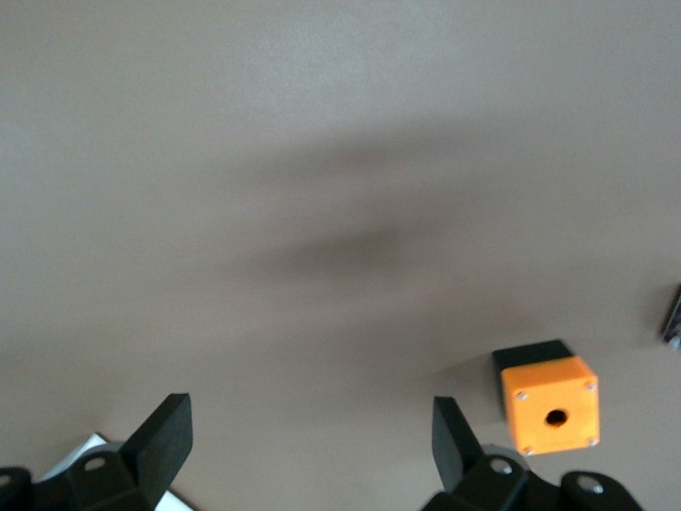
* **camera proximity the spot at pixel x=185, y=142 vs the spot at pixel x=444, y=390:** the spot at pixel x=185, y=142
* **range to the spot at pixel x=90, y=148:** 36 cm
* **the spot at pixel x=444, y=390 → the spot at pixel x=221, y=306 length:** 25 cm
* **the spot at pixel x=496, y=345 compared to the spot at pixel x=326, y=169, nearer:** the spot at pixel x=326, y=169
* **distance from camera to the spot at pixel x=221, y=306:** 41 cm
